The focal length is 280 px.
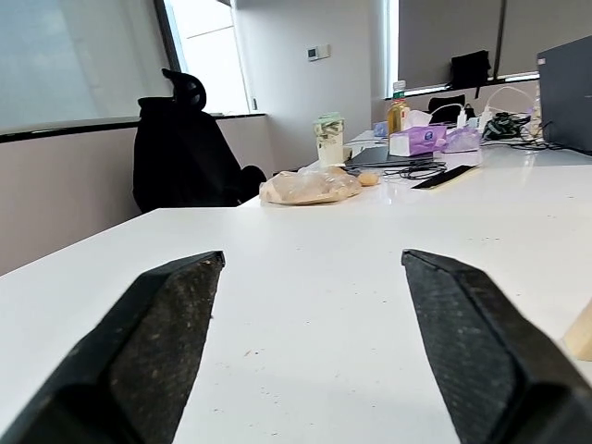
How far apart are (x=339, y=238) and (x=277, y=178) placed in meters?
0.254

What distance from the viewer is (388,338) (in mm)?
203

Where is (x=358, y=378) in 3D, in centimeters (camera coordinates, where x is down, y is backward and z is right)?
(8.6, -17.5, 3.2)

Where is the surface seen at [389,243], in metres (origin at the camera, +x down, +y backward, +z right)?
(0.004, -0.341, 0.102)

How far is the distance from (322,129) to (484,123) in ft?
2.082

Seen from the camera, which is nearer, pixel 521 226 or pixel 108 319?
pixel 108 319

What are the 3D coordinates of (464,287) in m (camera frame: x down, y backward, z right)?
(0.011, -0.065, 0.036)

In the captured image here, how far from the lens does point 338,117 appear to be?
2.515 ft

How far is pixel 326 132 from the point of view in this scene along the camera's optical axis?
0.769 meters

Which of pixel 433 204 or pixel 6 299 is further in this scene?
pixel 433 204

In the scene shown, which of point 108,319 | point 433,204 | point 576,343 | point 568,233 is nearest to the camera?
point 108,319

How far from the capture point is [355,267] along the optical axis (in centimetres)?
29.8

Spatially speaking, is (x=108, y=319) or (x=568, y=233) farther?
(x=568, y=233)

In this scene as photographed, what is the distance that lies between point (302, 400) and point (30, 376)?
0.694 feet

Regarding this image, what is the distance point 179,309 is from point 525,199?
0.508 metres

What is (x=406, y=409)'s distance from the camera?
154 mm

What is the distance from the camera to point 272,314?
0.797ft

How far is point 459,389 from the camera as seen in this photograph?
2.54 inches

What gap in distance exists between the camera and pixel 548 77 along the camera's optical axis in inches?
27.58

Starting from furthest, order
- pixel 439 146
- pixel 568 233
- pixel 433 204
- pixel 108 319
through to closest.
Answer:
1. pixel 439 146
2. pixel 433 204
3. pixel 568 233
4. pixel 108 319

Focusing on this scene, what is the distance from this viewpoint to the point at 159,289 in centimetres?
6.6

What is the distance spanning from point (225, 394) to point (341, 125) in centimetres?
74.1

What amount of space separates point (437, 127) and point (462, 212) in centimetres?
45.2
